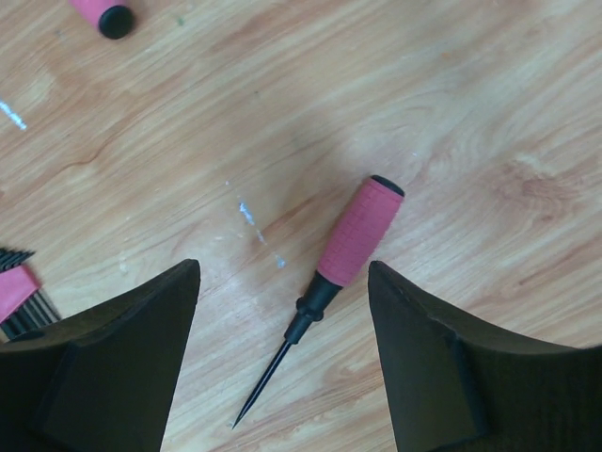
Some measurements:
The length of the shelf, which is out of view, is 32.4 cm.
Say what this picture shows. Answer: A pointed black tool with a pink-wrapped handle lies on a wood-grain surface between two dark gripper fingers, with parts of other pink and black objects at the edges.
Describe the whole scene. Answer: Two black gripper fingers reach in from the bottom of the view over a light wood-grain surface with a few pale blue marks. Between them lies a slim tool with a pink grip and a dark pointed tip. Part of a pink and black object shows at the top left, and another with dark bristle-like strands is at the left edge.
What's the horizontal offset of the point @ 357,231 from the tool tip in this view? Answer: Right 3.5 centimetres.
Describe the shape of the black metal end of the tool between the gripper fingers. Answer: Thin, tapering to a sharp point
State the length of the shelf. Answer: The shelf is 32.4 cm long.
